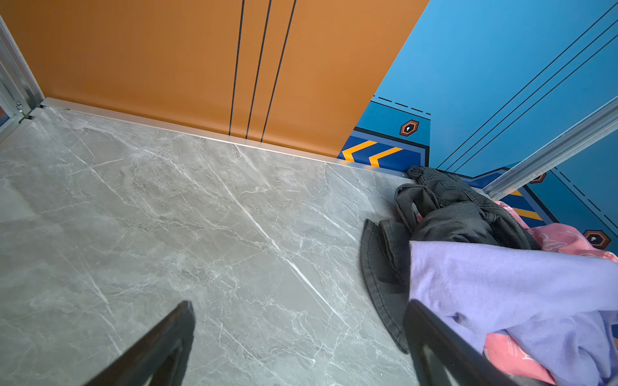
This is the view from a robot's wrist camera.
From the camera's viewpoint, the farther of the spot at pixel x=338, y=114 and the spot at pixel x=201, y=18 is the spot at pixel x=338, y=114.
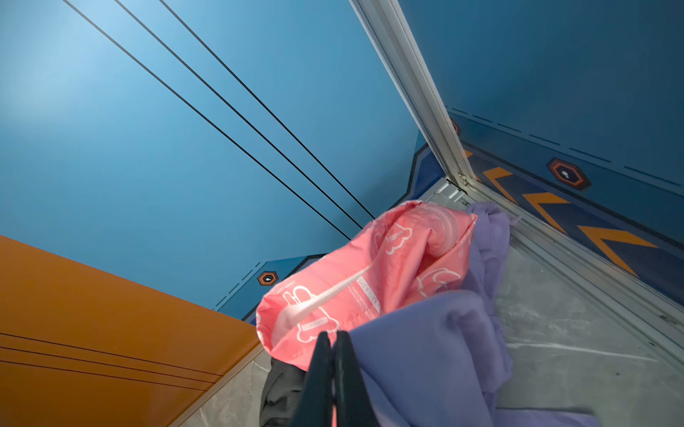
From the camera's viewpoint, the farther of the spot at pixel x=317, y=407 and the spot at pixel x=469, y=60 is the spot at pixel x=469, y=60.
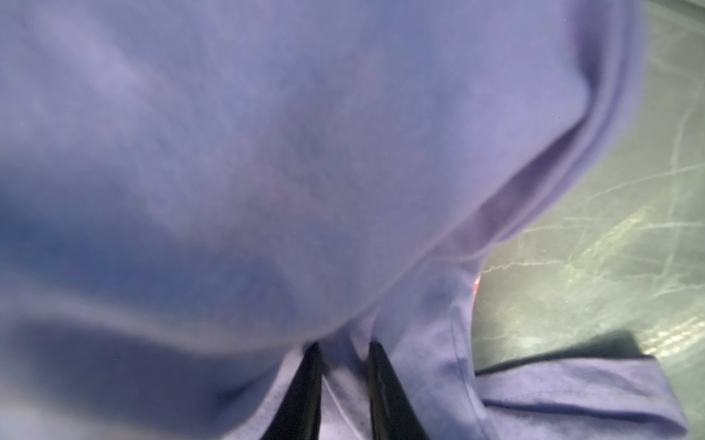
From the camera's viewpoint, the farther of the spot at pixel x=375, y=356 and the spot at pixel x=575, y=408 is the spot at pixel x=575, y=408.
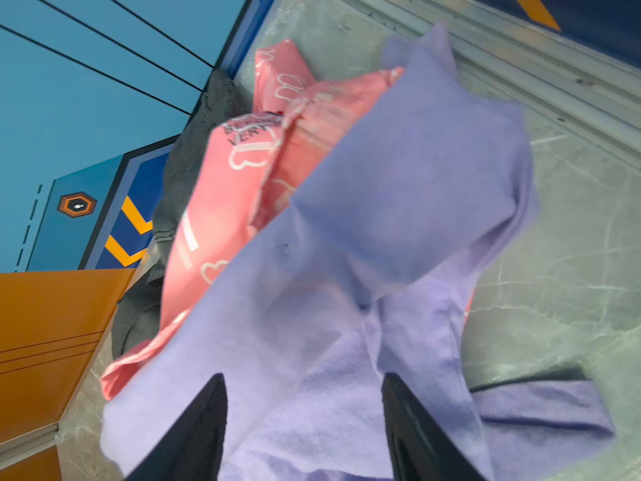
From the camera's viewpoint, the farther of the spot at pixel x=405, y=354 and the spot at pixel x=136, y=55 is the spot at pixel x=136, y=55.
